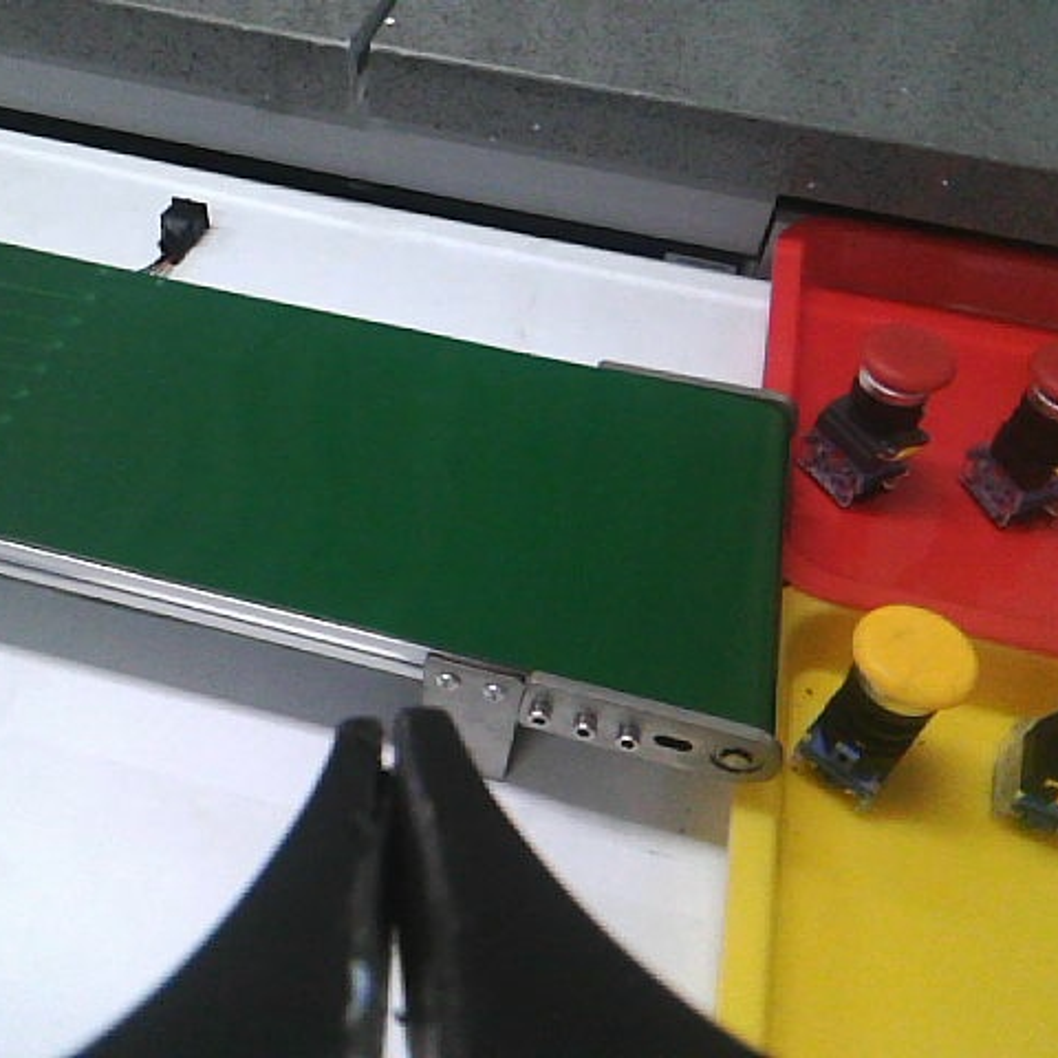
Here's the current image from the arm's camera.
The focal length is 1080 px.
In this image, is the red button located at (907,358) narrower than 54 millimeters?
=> Yep.
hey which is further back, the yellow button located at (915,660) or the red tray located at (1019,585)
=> The red tray.
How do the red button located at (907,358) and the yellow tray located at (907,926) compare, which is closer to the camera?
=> The yellow tray.
